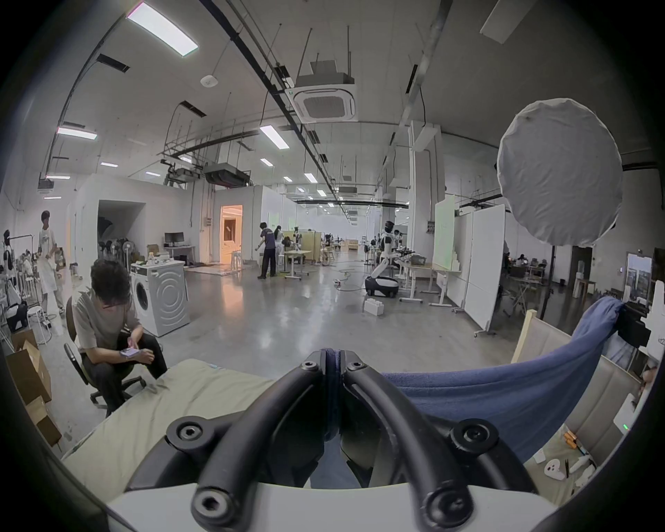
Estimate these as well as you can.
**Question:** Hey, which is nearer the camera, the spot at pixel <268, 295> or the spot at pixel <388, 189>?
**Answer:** It's the spot at pixel <268, 295>.

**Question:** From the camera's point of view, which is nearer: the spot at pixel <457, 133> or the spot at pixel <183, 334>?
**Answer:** The spot at pixel <183, 334> is closer.

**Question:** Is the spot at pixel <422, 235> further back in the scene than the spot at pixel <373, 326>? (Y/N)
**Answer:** Y

